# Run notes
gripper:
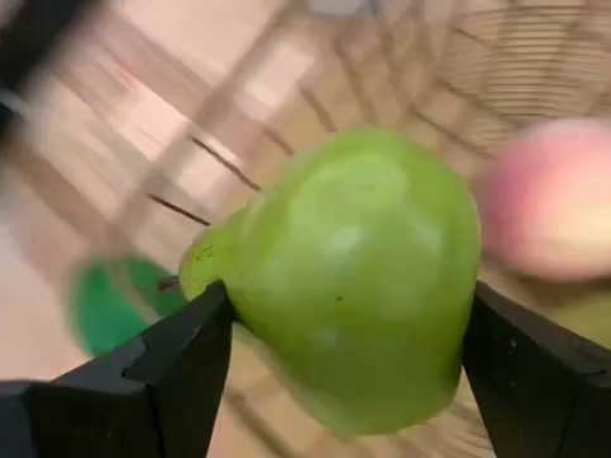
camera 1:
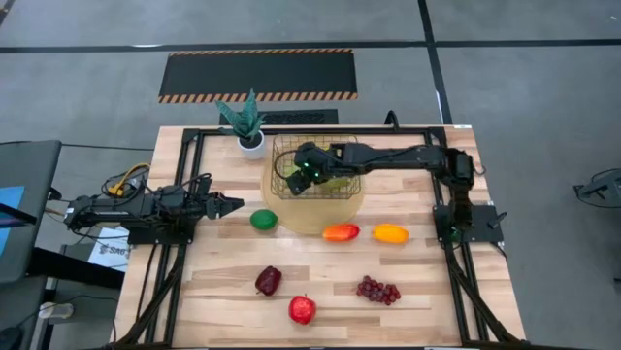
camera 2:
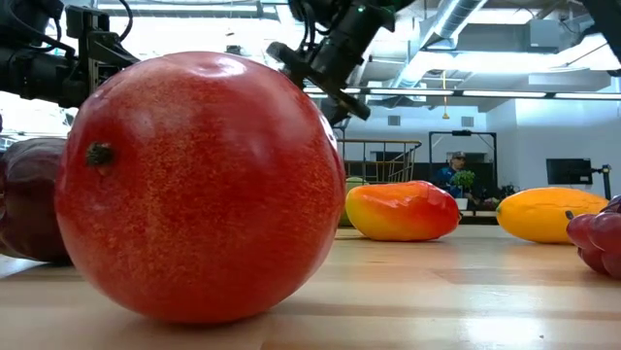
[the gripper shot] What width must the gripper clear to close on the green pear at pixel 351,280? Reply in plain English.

The green pear at pixel 351,280 is roughly 0.060 meters across.

